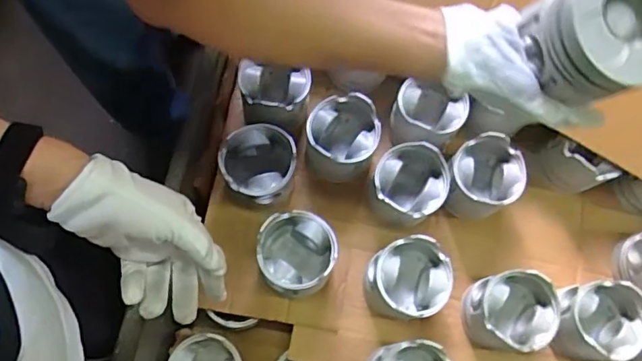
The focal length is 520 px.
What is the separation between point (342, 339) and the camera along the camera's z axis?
64.6 cm

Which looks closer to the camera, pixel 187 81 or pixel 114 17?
pixel 114 17

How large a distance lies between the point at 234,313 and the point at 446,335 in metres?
0.269

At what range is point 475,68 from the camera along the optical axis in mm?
382

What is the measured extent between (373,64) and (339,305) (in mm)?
358

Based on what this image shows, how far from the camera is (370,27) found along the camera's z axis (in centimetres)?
37.1

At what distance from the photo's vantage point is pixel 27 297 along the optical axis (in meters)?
0.371

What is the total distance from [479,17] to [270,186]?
12.87 inches

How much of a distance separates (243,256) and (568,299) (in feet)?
1.351

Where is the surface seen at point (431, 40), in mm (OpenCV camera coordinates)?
(83, -105, 386)

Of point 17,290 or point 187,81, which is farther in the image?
point 187,81

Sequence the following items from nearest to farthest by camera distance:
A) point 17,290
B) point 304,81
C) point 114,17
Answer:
point 17,290, point 114,17, point 304,81

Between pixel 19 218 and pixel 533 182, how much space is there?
616mm

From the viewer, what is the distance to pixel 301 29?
0.367m

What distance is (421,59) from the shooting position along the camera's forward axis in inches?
15.65

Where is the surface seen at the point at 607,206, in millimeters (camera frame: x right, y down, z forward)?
(400, 36, 725)

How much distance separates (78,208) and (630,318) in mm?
621

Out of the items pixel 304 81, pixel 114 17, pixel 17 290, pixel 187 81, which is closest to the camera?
pixel 17 290

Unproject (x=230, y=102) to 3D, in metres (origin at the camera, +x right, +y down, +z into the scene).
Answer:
(-0.125, -0.110, 0.723)

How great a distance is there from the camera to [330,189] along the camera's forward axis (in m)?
0.709

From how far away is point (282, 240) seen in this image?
2.102 feet

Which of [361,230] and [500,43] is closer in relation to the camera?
[500,43]

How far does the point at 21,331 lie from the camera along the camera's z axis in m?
0.344
